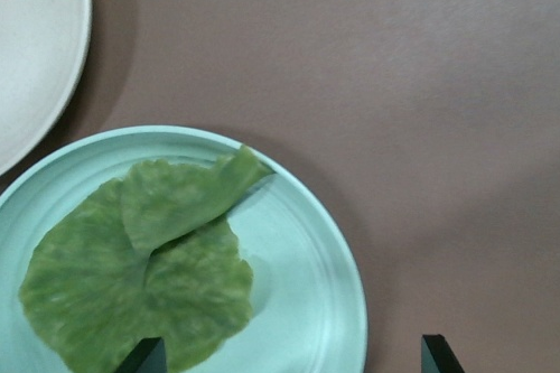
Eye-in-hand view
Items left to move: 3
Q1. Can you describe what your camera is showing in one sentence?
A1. A green, lettuce-like leaf with a folded edge lies on a mint plate on a brownish surface, with part of a whitish round dish at the top left.

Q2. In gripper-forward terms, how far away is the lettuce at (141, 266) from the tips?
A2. 48 mm.

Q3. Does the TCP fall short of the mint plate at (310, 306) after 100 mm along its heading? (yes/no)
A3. No.

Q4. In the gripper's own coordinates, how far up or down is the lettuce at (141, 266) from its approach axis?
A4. Up 14 mm.

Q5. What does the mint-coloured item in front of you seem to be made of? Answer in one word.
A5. Plastic

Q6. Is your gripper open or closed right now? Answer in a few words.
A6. It is open.

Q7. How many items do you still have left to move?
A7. I have 3 items left to move.

